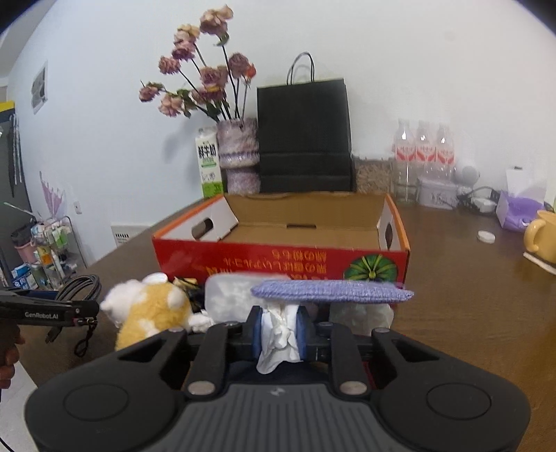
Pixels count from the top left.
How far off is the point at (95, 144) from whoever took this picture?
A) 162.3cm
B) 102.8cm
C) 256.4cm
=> B) 102.8cm
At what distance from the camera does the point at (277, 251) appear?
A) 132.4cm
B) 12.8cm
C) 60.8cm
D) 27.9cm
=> D) 27.9cm
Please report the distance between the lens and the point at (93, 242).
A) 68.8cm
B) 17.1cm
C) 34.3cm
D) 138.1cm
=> D) 138.1cm
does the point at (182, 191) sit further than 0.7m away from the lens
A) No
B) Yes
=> B) Yes
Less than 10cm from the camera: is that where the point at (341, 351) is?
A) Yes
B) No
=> A) Yes
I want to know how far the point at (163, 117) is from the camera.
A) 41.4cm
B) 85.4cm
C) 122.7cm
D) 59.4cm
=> B) 85.4cm
